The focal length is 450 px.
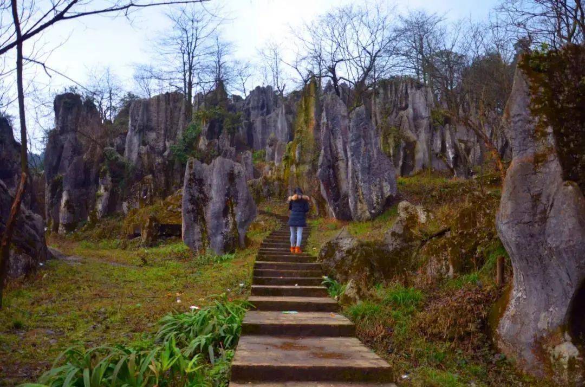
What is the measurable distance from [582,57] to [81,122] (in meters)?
31.5

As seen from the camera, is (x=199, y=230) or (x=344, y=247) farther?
(x=199, y=230)

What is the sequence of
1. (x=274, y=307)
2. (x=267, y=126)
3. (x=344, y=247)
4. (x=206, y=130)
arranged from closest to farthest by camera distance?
(x=274, y=307) < (x=344, y=247) < (x=206, y=130) < (x=267, y=126)

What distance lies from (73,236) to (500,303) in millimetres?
22662

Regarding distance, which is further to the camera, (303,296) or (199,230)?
(199,230)

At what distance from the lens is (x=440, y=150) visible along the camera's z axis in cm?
2544

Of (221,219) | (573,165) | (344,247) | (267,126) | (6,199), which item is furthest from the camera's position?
(267,126)

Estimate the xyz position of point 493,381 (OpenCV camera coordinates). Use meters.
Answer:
(2.33, 2.19, 5.21)

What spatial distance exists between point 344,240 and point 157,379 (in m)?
5.51

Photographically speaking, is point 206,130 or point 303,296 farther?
point 206,130

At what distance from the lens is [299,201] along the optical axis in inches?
434

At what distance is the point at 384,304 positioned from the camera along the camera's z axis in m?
6.95

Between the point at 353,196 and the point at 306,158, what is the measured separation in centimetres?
580

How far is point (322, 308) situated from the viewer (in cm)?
711

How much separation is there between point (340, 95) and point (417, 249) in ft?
76.5

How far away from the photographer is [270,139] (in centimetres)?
3572

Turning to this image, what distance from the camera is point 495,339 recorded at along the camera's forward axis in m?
5.88

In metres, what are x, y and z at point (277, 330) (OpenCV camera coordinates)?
(-0.20, 1.80, 5.89)

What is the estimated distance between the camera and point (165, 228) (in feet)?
59.5

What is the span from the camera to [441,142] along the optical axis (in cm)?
2573

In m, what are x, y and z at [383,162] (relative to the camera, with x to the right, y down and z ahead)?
(3.53, -1.20, 17.34)

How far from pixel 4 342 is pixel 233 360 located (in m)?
3.37

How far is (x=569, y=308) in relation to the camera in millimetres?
5082
